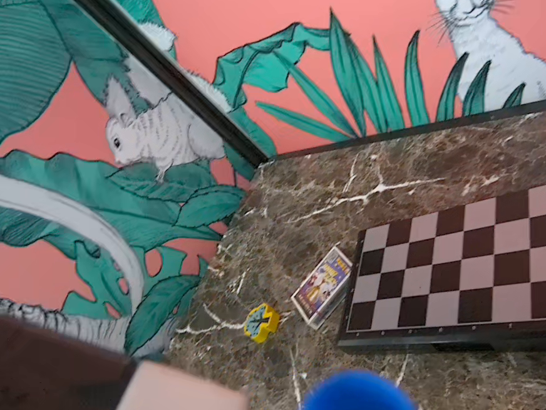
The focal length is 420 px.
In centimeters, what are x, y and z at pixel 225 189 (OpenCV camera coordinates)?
(-9.0, -2.5, 90.3)

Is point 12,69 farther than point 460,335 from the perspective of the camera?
Yes

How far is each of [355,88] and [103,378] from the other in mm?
622

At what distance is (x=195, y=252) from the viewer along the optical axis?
2.809ft

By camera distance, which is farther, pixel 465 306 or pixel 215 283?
pixel 215 283

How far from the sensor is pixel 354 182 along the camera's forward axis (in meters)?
0.633

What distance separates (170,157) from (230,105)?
14.6 cm

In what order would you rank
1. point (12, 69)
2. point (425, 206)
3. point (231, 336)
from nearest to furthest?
point (425, 206) < point (231, 336) < point (12, 69)

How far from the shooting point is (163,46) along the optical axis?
0.799 meters

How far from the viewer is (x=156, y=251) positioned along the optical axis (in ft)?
2.657

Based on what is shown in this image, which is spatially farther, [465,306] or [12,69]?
[12,69]

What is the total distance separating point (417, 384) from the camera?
0.381 m

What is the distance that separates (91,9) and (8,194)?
1.003ft

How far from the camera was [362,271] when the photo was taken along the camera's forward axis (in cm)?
47.8

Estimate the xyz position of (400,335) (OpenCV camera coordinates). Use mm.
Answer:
(127, 121, 393)

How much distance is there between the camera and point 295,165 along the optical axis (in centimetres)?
78.1

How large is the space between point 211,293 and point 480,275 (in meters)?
0.490

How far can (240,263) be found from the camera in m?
0.733

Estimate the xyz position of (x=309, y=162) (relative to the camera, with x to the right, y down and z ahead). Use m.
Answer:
(0.071, -0.067, 0.757)

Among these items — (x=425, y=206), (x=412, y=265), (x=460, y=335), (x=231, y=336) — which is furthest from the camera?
(x=231, y=336)

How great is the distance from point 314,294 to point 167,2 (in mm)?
480

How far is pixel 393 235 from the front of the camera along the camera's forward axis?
1.555 ft

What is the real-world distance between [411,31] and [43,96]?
0.558 m
